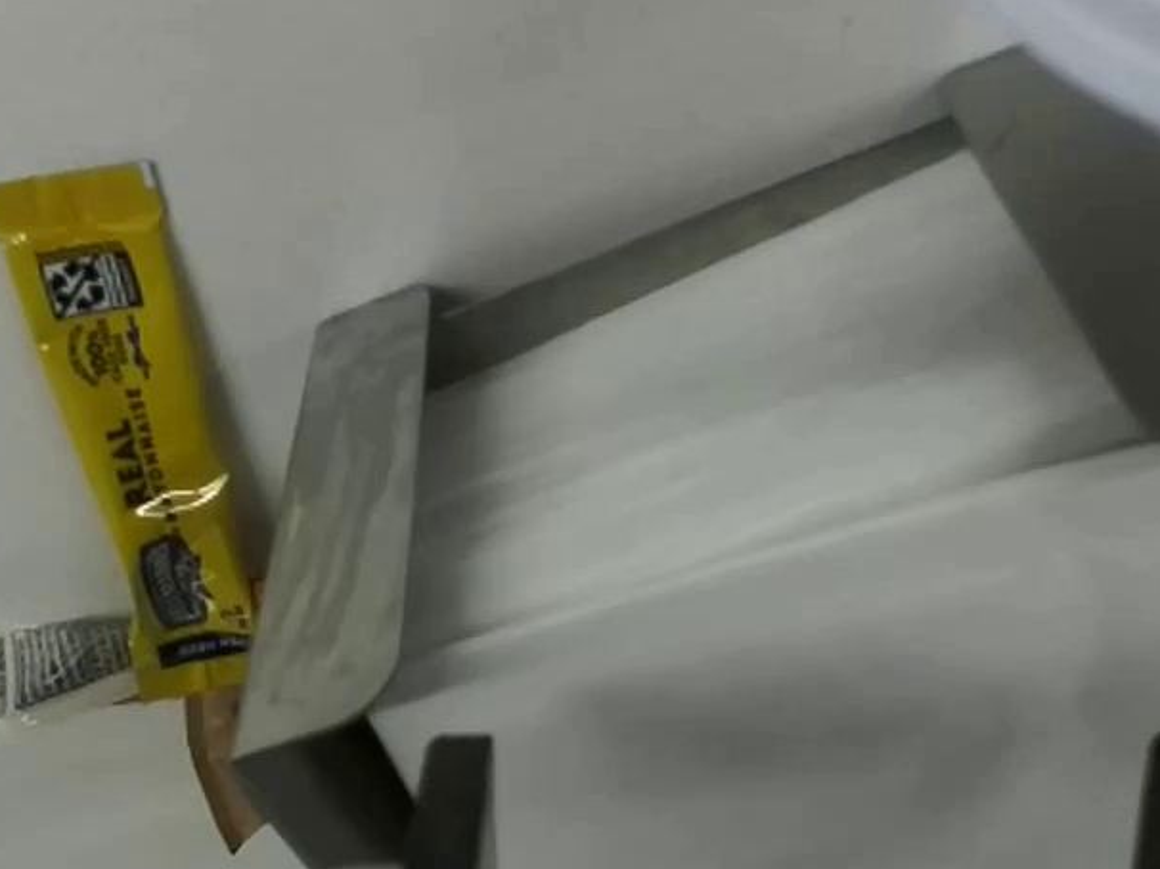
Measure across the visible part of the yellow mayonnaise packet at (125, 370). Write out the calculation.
True size ≈ 10.6 cm
Opposite edges: (62, 175), (229, 686)
Size in pixels = √((229 − 62)² + (686 − 175)²) = 538 px
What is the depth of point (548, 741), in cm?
19.4
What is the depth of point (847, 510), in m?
0.182
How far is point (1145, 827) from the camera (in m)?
0.162
